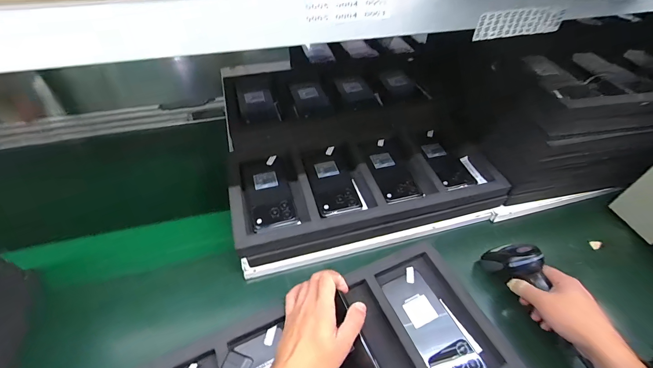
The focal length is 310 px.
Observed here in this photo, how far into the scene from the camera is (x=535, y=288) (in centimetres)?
43.2

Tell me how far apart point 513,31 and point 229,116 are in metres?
0.489

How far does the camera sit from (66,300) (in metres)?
0.437

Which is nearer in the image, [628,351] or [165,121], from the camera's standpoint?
[628,351]

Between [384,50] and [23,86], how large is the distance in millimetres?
1353

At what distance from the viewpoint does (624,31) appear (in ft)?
1.556

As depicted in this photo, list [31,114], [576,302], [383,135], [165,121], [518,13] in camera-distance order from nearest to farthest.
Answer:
[518,13] < [576,302] < [383,135] < [165,121] < [31,114]

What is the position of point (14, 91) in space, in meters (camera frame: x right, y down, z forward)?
(-1.175, -0.348, 1.152)

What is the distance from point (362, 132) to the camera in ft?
2.054

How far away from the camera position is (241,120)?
61.3 centimetres

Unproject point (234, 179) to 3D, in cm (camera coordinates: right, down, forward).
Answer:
(-16.8, -0.8, 55.9)

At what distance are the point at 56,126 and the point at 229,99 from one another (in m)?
0.461

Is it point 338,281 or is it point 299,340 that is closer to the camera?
point 299,340

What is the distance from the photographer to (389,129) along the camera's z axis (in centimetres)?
63.9

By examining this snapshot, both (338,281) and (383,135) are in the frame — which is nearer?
(338,281)

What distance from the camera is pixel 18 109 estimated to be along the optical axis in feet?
3.889

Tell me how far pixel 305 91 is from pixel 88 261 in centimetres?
50.3

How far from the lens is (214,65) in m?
0.882

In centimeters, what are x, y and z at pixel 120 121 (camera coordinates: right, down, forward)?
(-51.0, -15.5, 75.8)

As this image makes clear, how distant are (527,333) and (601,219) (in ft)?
0.769

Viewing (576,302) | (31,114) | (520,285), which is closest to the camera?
(576,302)

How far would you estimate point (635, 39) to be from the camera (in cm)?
48.4
